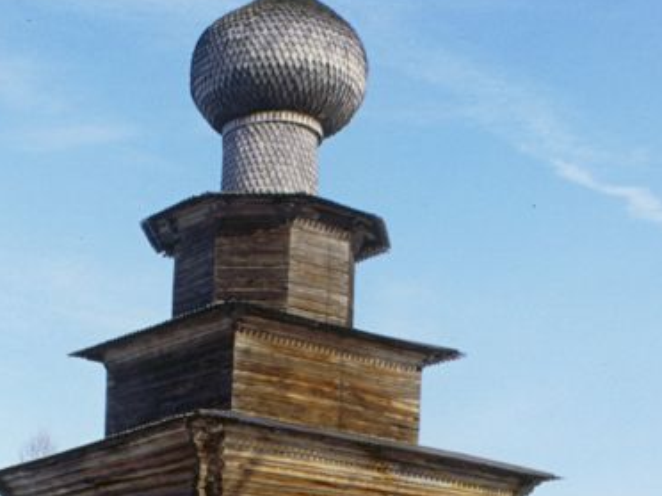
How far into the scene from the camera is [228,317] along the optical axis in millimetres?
29195

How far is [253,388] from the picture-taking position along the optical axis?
95.5 ft

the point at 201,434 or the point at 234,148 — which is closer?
the point at 201,434

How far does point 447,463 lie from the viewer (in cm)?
3006

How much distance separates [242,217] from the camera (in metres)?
31.1

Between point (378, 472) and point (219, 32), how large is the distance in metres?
10.0

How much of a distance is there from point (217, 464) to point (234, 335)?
284 cm

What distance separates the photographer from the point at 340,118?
109 ft

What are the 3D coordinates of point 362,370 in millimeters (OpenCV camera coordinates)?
(602, 2404, 30788)

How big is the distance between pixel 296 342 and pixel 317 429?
218cm

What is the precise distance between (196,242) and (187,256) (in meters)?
0.38

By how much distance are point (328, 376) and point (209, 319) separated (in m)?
2.62

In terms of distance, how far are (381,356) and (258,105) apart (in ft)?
19.3

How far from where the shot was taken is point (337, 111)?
108ft

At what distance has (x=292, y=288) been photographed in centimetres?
3056

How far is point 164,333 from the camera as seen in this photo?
30574mm

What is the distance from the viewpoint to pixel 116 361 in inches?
1266

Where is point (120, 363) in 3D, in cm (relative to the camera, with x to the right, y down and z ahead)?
(-433, 237, 3207)

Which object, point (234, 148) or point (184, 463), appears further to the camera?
point (234, 148)

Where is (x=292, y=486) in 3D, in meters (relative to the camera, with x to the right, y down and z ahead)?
(-0.69, 4.27, 28.13)
